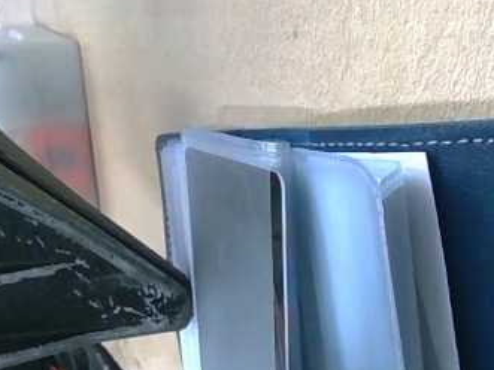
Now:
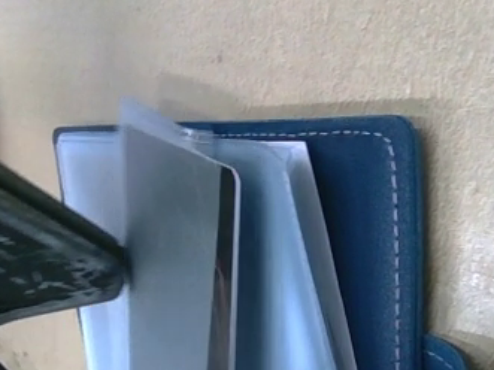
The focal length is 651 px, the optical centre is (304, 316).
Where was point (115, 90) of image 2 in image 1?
[196, 73]
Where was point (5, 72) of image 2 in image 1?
[99, 59]
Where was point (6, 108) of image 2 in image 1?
[101, 96]
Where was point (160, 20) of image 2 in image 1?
out of view
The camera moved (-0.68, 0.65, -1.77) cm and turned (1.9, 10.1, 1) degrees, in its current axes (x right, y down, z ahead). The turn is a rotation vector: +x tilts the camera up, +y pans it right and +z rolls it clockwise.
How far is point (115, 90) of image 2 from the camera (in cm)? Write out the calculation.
Match in image 1: (196, 73)
Lens distortion: small
Without the rotation = (196, 73) rotated by (-1.9, -10.1, -1) degrees = (71, 90)
Shift in x = 71 - 115 = -44 px
Pixels from centre = 71 - 304 = -233 px
Depth = (focal length × move right - pixels from centre × move ahead) / shift = (651 × (-0.68) - (-233) × (-1.77)) / (-44) = (-442.68 - 412.41) / (-44) = -855.09 / (-44) = 19.4 cm
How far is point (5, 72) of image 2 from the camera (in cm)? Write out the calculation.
Match in image 1: (99, 59)
Lens distortion: small
Without the rotation = (99, 59) rotated by (-1.9, -10.1, -1) degrees = (-37, 70)
Shift in x = -37 - 5 = -42 px
Pixels from centre = -37 - 304 = -341 px
Depth = (focal length × move right - pixels from centre × move ahead) / shift = (651 × (-0.68) - (-341) × (-1.77)) / (-42) = (-442.68 - 603.57) / (-42) = -1046.25 / (-42) = 24.9 cm
